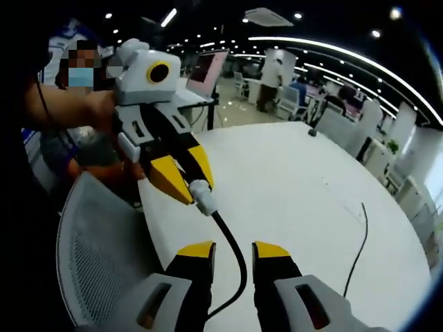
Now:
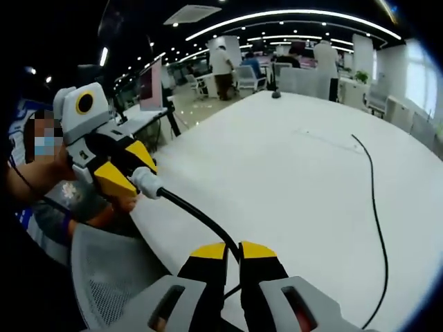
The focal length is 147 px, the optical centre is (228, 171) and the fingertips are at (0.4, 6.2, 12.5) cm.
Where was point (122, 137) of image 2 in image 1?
[185, 132]
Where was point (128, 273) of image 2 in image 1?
[118, 242]
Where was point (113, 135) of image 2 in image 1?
[175, 123]
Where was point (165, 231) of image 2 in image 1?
[168, 217]
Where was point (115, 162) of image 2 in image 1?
[175, 160]
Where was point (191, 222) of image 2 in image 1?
[193, 217]
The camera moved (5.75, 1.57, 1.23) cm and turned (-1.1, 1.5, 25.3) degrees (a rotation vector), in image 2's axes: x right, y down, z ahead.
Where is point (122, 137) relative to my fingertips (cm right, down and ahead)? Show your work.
Same point in image 1: (185, 132)
Lens distortion: too large to triangulate
Estimated depth: about 13.9 cm
Right of the camera: about -12.6 cm
Down from the camera: about -4.1 cm
From the fingertips = (right, down, depth) - fingertips = (-12.6, -4.1, 13.9) - (0.4, 6.2, 12.5) = (-13.0, -10.3, 1.4) cm
Between the fingers? no
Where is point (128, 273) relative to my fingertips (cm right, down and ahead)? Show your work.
Same point in image 1: (118, 242)
Lens distortion: too large to triangulate
Estimated depth: about 17.9 cm
Right of the camera: about -19.1 cm
Down from the camera: about 19.5 cm
From the fingertips = (right, down, depth) - fingertips = (-19.1, 19.5, 17.9) - (0.4, 6.2, 12.5) = (-19.5, 13.3, 5.4) cm
Between the fingers? no
